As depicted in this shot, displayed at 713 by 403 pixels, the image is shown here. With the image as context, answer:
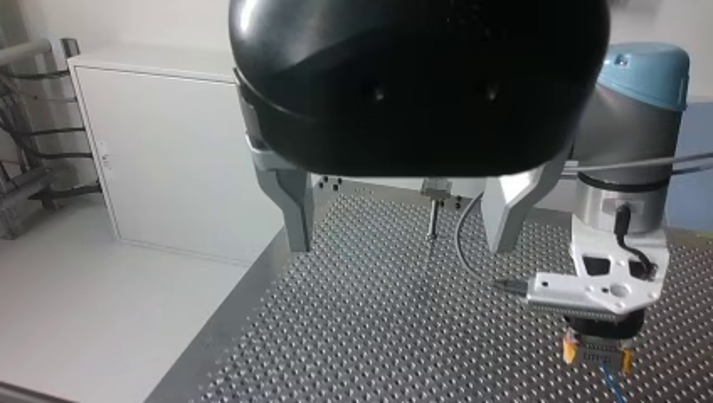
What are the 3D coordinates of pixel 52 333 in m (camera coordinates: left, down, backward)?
(0.961, 0.361, -1.592)

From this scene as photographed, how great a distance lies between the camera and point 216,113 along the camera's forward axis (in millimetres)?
1599

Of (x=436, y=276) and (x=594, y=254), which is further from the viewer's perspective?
(x=436, y=276)

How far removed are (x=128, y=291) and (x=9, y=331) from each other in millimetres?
358

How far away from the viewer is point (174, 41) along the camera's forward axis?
5.742 ft

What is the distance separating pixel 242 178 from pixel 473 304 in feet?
3.778

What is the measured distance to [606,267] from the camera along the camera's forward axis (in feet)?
1.416

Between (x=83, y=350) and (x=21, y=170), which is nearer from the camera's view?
(x=83, y=350)

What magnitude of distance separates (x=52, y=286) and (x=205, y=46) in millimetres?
986

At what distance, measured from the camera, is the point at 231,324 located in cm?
67.0

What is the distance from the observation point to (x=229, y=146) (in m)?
1.648

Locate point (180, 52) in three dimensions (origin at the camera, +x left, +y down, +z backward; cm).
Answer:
(61.4, -55.8, -173.5)

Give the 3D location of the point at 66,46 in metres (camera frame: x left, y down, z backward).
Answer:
(1.055, -0.612, -1.827)

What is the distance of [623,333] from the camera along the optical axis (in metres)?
0.498

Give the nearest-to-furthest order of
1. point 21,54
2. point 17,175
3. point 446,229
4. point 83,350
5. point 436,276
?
point 436,276 → point 446,229 → point 83,350 → point 21,54 → point 17,175

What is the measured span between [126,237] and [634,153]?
1936 millimetres

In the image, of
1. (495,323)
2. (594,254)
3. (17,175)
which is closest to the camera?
(594,254)

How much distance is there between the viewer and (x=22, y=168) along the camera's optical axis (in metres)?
2.105

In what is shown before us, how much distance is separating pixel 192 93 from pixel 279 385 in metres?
1.232

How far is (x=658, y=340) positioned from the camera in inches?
26.35

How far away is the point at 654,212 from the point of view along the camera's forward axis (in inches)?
17.35

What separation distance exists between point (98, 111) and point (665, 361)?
1.741 meters

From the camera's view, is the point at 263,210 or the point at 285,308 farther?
the point at 263,210
